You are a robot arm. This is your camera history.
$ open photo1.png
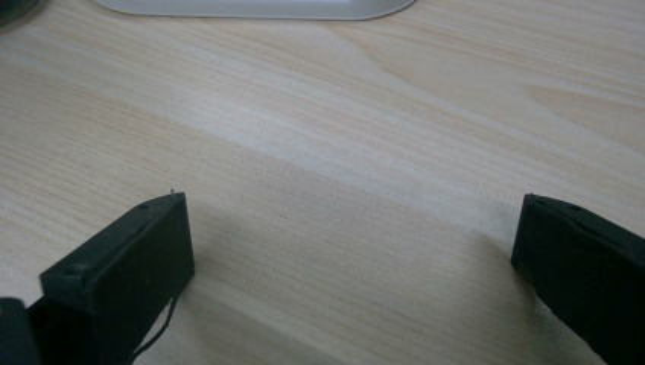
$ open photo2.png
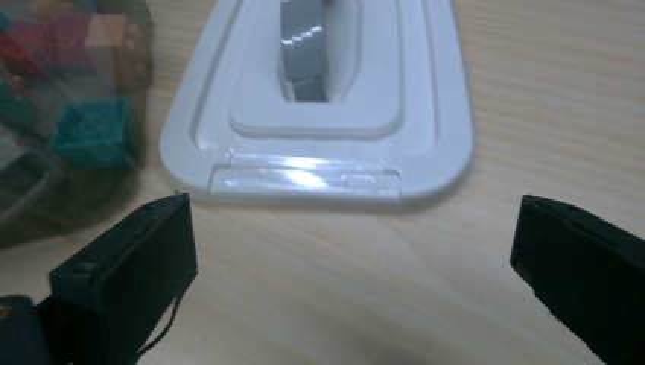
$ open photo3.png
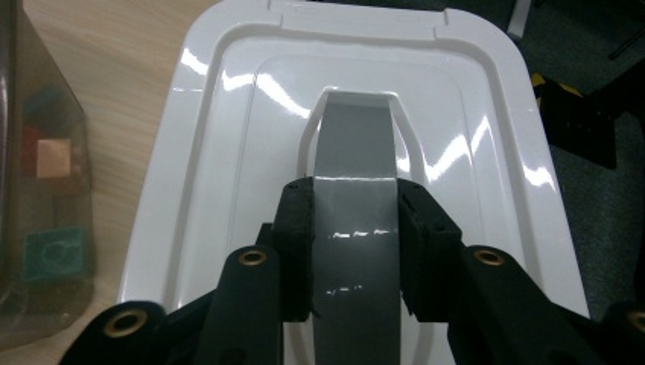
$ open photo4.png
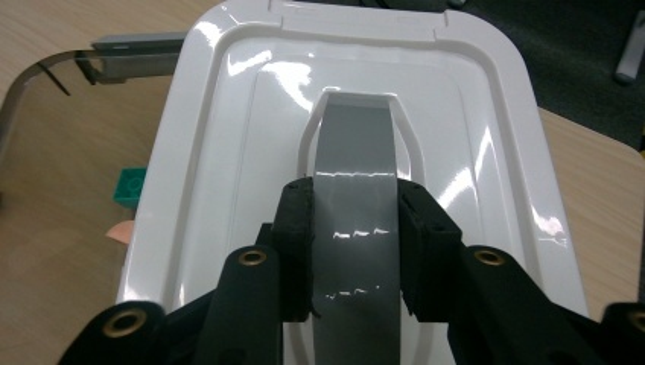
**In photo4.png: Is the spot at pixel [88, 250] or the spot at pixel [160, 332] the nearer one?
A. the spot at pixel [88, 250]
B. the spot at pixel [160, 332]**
B

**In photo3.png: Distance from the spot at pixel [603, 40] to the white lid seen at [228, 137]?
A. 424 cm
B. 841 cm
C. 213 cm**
C

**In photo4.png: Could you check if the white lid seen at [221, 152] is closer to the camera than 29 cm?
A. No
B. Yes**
B

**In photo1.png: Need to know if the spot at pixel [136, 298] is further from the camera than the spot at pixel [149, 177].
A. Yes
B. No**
B

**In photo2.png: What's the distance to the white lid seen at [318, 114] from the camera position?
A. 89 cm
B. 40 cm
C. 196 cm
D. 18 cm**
D

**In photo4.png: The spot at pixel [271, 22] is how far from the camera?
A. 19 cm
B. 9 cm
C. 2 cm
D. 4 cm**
A

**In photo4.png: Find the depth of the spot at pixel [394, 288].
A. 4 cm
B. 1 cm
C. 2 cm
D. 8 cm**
D

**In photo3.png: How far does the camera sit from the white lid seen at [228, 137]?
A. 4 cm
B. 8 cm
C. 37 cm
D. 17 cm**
D

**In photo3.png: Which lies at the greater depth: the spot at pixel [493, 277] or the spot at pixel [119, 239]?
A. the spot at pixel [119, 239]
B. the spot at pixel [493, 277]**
A

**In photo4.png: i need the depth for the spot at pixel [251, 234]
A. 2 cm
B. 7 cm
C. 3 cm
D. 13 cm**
D

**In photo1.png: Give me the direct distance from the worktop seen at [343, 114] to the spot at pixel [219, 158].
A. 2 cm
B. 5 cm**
B

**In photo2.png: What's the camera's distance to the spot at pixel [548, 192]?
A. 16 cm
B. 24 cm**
A

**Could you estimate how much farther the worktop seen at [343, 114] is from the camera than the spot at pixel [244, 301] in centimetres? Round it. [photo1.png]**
3 cm

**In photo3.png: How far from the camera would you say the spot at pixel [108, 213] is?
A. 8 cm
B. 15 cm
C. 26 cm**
C

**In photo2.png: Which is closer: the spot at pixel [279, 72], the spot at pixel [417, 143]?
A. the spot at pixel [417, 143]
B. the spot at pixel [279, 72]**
A

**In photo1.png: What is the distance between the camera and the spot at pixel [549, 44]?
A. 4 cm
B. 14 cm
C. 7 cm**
B

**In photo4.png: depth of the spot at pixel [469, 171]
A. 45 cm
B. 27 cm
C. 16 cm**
C

